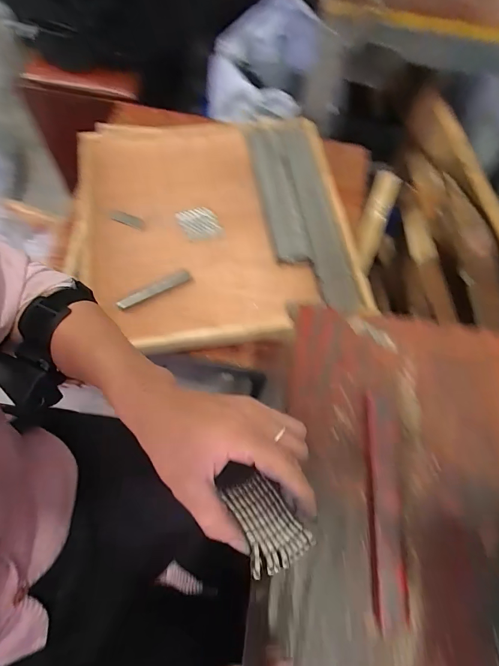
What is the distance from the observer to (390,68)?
615mm

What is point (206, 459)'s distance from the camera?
22.5cm

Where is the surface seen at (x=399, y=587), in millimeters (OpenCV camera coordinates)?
(99, 169, 250)

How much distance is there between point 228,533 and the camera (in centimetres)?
22.7

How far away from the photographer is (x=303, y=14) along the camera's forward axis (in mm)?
913

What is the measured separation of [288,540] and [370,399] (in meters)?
0.12

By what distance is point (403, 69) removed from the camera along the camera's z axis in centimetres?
63.4

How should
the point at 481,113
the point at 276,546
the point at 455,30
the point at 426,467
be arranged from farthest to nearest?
the point at 481,113, the point at 455,30, the point at 426,467, the point at 276,546

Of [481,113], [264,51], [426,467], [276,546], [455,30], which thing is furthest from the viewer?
[481,113]

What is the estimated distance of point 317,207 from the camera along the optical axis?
1.906 ft

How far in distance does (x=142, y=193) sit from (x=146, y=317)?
0.732 feet

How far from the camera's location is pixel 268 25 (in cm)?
94.7

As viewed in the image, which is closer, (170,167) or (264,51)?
(170,167)

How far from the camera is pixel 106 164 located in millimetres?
623

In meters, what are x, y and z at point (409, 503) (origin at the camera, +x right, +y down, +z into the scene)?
(0.115, 0.123, 0.272)

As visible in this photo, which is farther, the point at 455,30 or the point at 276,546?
the point at 455,30

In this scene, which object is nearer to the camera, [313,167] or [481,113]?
[313,167]

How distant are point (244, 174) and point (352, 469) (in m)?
0.52

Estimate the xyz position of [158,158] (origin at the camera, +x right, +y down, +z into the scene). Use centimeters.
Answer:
(-15.4, -29.3, 63.4)

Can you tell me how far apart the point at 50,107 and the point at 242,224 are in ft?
2.42

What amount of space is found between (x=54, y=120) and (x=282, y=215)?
0.78 metres

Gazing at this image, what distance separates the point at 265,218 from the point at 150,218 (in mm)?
185

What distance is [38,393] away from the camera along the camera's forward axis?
294 millimetres
